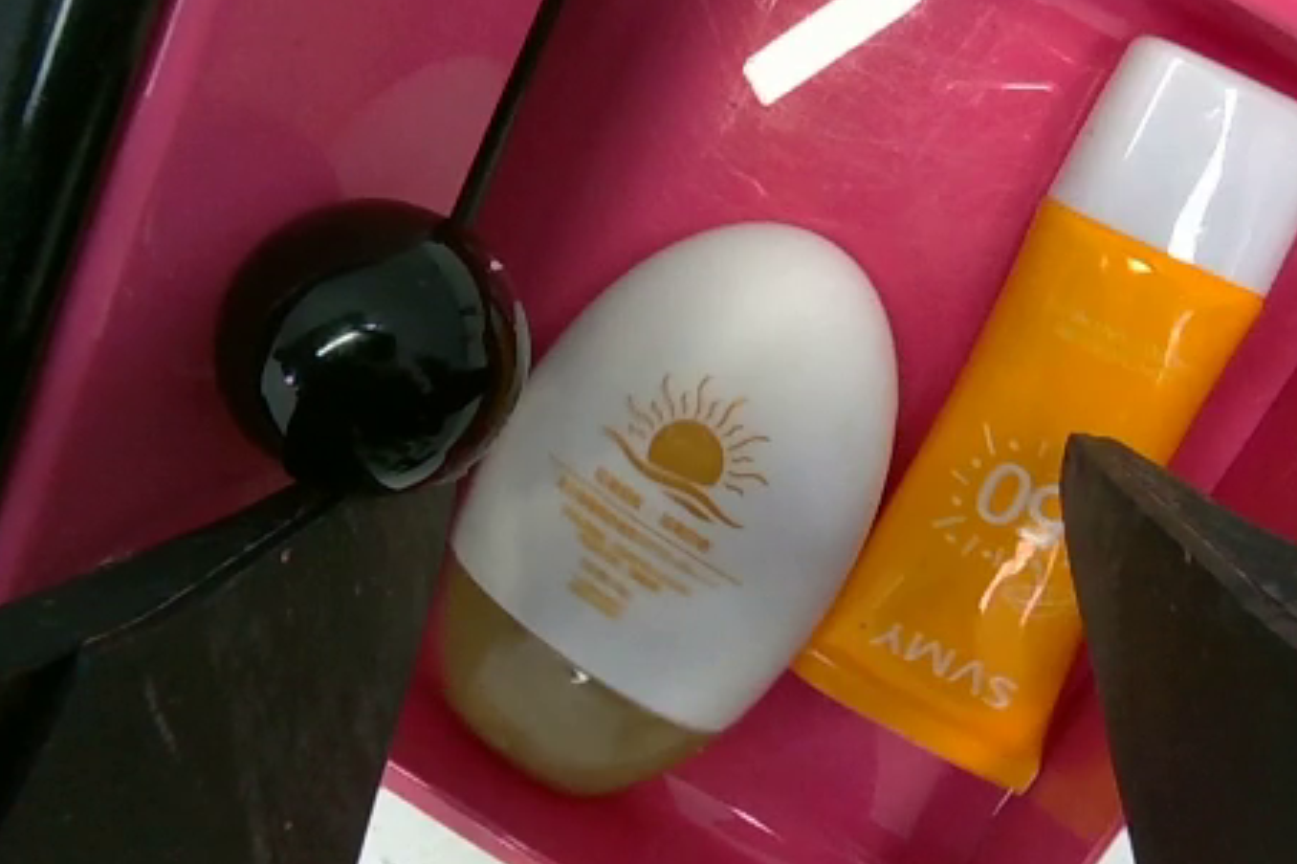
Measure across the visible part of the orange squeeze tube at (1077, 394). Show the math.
Real size ≈ 11.1 cm
Endpoints: (907, 735), (1237, 75)
Size in the image = √((1237 - 907)² + (735 - 75)²) = 738 px
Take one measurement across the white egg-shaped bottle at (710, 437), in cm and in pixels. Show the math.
Real size ≈ 10.0 cm
Endpoints: (522, 761), (824, 242)
Size in the image = √((824 - 522)² + (761 - 242)²) = 600 px
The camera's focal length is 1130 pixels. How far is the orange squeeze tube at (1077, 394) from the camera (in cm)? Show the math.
Distance from the camera = focal length · real size / size in the image = 1130 · 11.1 / 738 = 17.0 cm
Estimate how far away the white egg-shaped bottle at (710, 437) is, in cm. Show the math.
Distance from the camera = focal length · real size / size in the image = 1130 · 10.0 / 600 = 18.8 cm
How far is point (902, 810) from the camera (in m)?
0.199
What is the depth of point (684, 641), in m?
0.178
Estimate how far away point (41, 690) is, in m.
0.071
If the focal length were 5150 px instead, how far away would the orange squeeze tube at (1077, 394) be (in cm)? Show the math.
Distance from the camera = focal length · real size / size in the image = 5150 · 11.1 / 738 = 77.5 cm
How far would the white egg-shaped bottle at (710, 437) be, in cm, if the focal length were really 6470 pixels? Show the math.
Distance from the camera = focal length · real size / size in the image = 6470 · 10.0 / 600 = 107.8 cm
